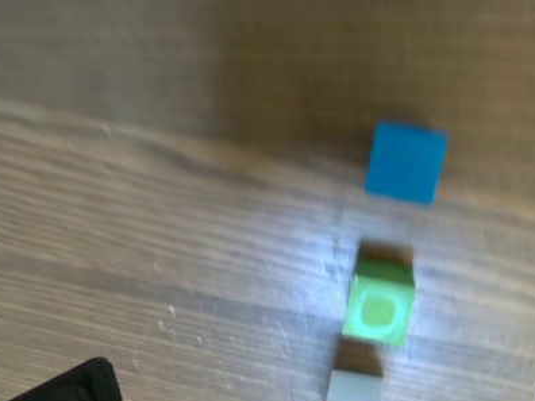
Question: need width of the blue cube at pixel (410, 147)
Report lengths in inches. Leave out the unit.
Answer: 1.0

